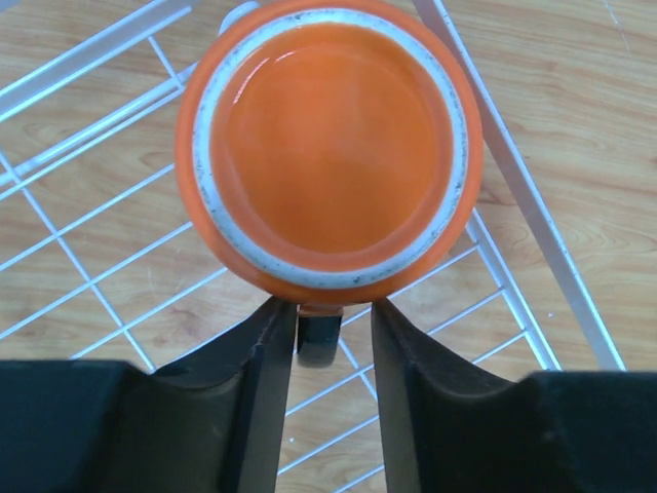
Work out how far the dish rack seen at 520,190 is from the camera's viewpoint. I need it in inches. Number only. 9.4
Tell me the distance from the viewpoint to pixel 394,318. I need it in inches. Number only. 4.5
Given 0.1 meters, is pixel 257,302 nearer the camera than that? No
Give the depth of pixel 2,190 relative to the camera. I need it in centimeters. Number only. 22.0
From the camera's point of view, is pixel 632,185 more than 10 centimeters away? Yes
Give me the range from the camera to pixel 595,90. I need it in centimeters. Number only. 23.5
